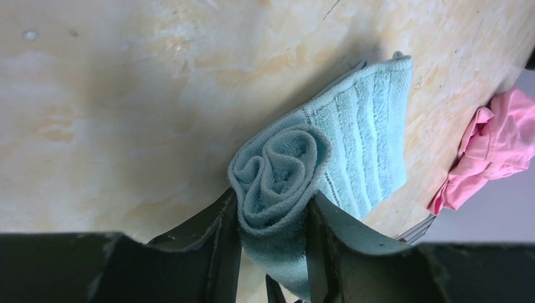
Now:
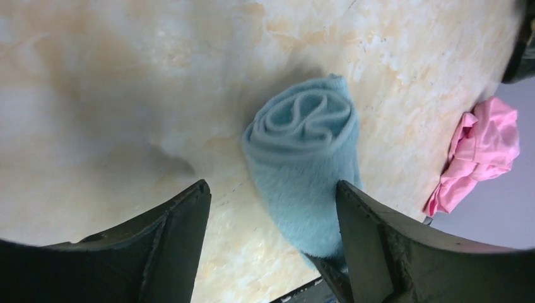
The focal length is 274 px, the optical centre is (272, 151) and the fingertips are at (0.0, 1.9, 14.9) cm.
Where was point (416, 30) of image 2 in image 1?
[421, 30]
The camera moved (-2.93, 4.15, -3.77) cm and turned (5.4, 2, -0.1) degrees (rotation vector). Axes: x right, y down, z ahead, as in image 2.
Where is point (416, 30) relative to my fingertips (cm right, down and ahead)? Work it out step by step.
In image 1: (421, 30)
Lens distortion: small
Corrected for the turn = (421, 30) rotated by (-5.4, -2, 0.1) degrees = (404, 62)
Parallax in y = 62 − 30 = 32 px
Pixels from centre = 62 − 151 = -89 px
Depth = (focal length × move down − pixels from centre × move ahead) ÷ parallax = (274 × 4.15 − (-89) × (-3.77)) ÷ 32 = (1137.1 − 335.53) ÷ 32 = 801.57 ÷ 32 = 25.0 cm
Right of the camera ≈ 13.4 cm
Down from the camera ≈ -11.2 cm
Offset = (right, down, depth) − fingertips = (13.4, -11.2, 25.0) − (0.0, 1.9, 14.9) = (13.4, -13.1, 10.1) cm
Between the fingers? no
